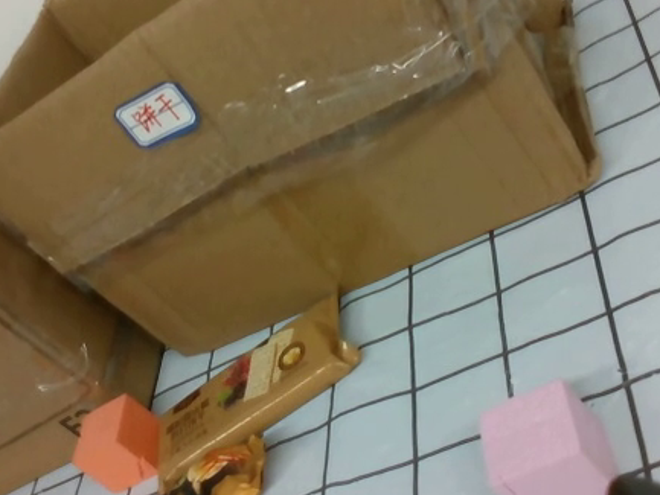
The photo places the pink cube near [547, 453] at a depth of 33 cm.
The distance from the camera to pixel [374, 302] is 50 cm.
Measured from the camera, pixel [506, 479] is 33 cm away.
